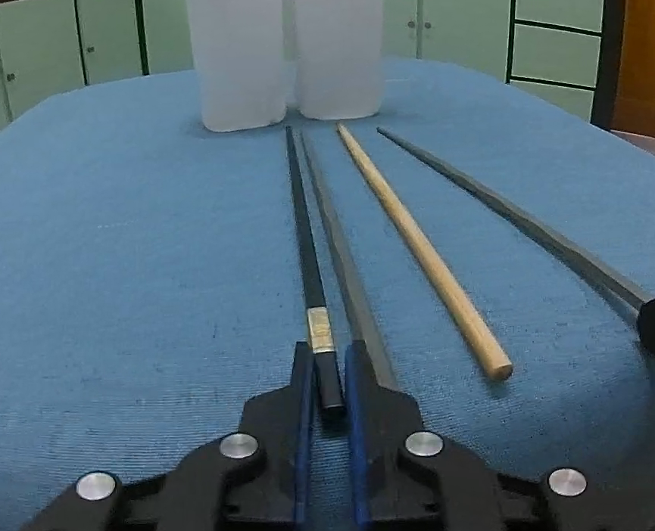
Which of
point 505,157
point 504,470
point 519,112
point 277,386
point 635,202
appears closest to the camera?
point 504,470

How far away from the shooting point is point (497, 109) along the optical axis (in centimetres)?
37.6

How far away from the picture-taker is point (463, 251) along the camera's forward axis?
0.18 metres

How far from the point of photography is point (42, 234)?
0.20 meters

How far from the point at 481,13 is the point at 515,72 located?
0.879 feet

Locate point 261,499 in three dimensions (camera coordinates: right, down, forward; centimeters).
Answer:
(-1.1, 4.1, 7.3)

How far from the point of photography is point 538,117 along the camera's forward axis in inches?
14.10

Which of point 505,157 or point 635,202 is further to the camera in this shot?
point 505,157

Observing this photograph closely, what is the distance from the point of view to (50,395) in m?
0.12

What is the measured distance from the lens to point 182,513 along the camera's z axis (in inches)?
2.52

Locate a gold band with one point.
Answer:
[320, 330]

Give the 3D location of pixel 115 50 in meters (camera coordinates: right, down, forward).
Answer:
(-0.947, -0.942, 1.749)

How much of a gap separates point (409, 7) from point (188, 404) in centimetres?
180.5

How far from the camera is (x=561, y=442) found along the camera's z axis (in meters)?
0.11

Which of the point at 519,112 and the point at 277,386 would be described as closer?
the point at 277,386

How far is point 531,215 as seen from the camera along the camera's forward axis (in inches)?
7.94

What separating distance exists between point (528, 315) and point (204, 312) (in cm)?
11.2

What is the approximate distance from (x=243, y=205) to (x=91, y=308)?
0.09 m

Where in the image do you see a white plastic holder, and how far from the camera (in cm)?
(242, 46), 29.6 cm
